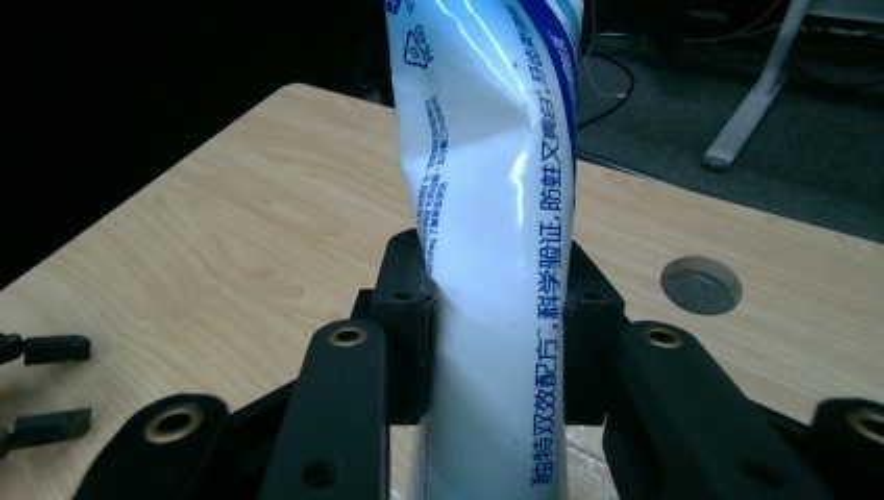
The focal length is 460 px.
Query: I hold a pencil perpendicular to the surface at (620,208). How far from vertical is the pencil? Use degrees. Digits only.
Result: 0
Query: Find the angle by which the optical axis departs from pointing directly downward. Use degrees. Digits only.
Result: 41
